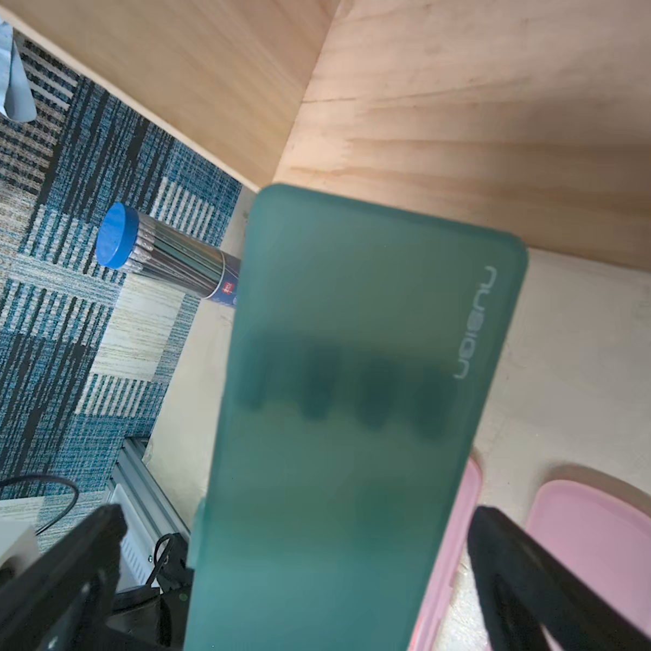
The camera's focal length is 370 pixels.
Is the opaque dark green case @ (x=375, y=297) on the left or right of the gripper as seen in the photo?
right
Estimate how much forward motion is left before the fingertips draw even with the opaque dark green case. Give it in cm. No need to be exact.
2
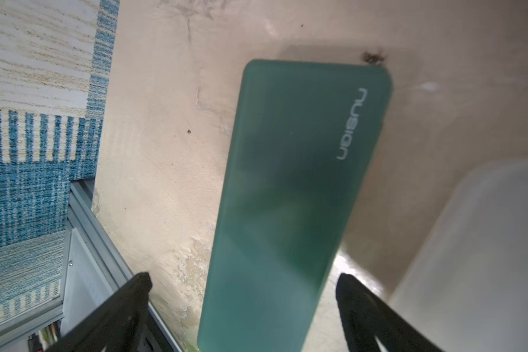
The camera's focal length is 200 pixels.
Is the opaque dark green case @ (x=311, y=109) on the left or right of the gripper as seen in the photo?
right
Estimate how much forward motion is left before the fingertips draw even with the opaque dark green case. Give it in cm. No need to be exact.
3
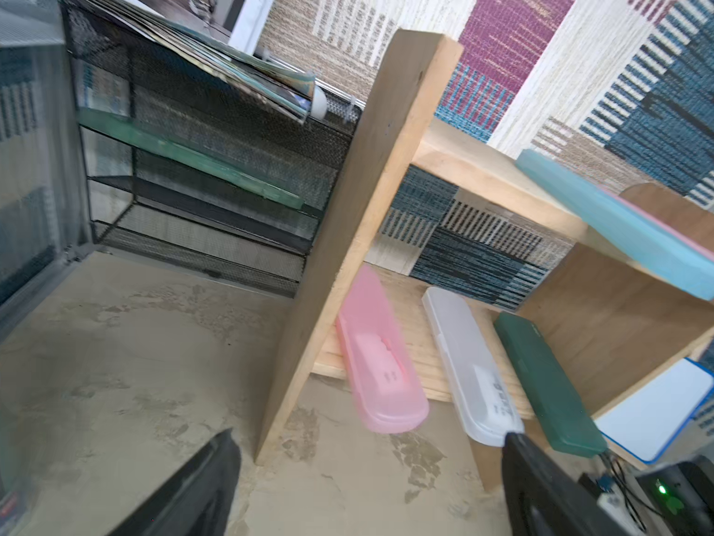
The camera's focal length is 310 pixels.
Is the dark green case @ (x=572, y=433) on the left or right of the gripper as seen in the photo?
right
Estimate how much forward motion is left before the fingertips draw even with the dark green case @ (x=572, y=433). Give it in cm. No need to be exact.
18
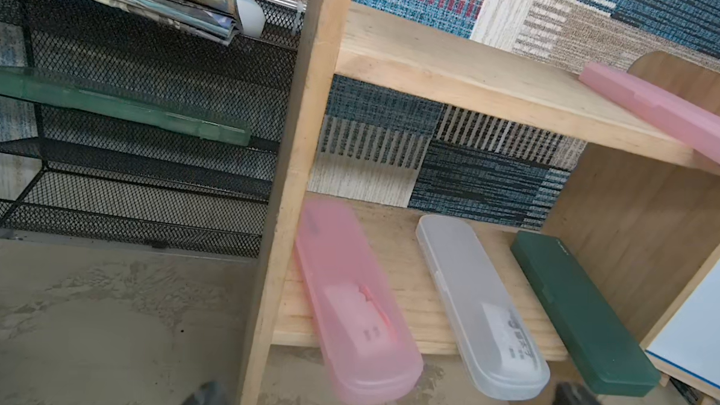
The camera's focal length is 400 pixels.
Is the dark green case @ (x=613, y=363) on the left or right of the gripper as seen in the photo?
right
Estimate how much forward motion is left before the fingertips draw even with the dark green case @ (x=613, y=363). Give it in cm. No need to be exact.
20
